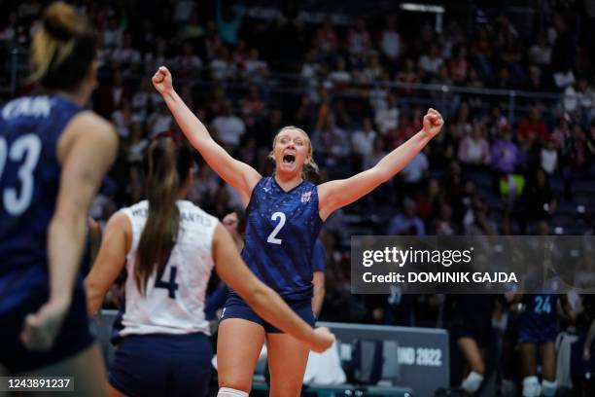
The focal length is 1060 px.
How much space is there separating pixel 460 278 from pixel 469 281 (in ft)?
0.70

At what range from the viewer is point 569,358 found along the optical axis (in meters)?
13.7

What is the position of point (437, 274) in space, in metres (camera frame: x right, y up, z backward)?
(1.58, -0.86, -12.00)

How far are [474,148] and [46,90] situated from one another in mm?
14278

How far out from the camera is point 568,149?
18.0m

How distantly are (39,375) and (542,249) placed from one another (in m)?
10.6

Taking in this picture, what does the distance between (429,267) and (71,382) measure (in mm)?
8775

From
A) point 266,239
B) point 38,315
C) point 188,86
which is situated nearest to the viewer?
point 38,315

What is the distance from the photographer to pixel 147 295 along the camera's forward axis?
450 cm

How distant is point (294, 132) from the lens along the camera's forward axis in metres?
7.21

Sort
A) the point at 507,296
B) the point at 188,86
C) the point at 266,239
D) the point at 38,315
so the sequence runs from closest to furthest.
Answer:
1. the point at 38,315
2. the point at 266,239
3. the point at 507,296
4. the point at 188,86

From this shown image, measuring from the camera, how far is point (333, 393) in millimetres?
12109

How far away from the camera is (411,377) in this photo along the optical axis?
13234 millimetres

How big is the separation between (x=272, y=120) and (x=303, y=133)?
9645 mm

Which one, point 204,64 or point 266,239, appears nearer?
point 266,239

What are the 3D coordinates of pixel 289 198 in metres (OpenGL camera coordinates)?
(-0.05, 0.00, -7.01)

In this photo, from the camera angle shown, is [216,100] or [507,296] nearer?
[507,296]

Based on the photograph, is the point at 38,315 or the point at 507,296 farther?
the point at 507,296

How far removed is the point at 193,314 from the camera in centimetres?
456

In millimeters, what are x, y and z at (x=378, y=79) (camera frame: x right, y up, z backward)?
(1411, 2070, -18500)

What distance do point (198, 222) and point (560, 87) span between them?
16061 millimetres

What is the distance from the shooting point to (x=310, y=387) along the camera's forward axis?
11.9 metres

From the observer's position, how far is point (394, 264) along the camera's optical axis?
12.3 m
